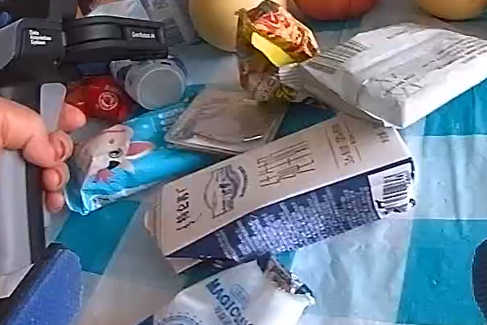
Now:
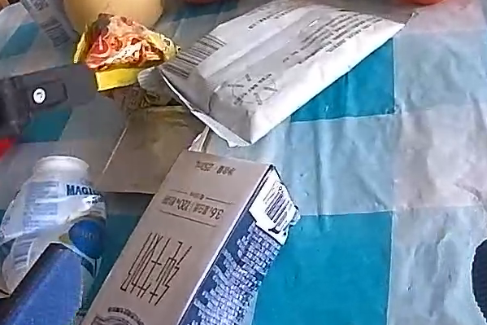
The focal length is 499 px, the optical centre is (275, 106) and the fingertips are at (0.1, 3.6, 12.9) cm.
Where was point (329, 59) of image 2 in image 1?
[463, 69]
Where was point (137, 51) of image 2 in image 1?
[298, 36]
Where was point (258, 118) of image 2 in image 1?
[408, 108]
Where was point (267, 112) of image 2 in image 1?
[415, 104]
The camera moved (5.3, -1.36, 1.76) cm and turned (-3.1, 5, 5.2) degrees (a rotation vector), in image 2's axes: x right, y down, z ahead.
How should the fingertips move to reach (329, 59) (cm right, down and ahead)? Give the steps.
Match in image 1: (463, 69)
Lens distortion: too large to triangulate
Depth ≈ 25.9 cm
Right of the camera = (x − centre x) × depth / focal length = (329 − 275) × 25.9 / 499 = 2.8 cm
Down from the camera = (y − centre y) × depth / focal length = (59 − 106) × 25.9 / 499 = -2.4 cm
From the fingertips = (right, down, depth) − fingertips = (2.8, -2.4, 25.9) − (0.1, 3.6, 12.9) = (2.7, -6.0, 13.0) cm
Between the fingers? no
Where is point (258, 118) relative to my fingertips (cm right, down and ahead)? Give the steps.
Match in image 1: (408, 108)
Lens distortion: small
Corrected for the turn = (408, 108) rotated by (3.1, -5, -5.2) degrees = (361, 71)
Disparity in x = 361 − 258 = 103 px
Pixels from centre = 361 − 275 = 86 px
Depth = (focal length × move right − pixels from centre × move ahead) / disparity = (499 × 5.3 − 86 × 1.76) / 103 = (2644.7 − 151.36) / 103 = 2493.34 / 103 = 24.2 cm
Right of the camera = (x − centre x) × depth / focal length = (258 − 275) × 24.2 / 499 = -0.8 cm
Down from the camera = (y − centre y) × depth / focal length = (118 − 106) × 24.2 / 499 = 0.6 cm
From the fingertips = (right, down, depth) − fingertips = (-0.8, 0.6, 24.2) − (0.1, 3.6, 12.9) = (-0.9, -3.0, 11.3) cm
Between the fingers? no
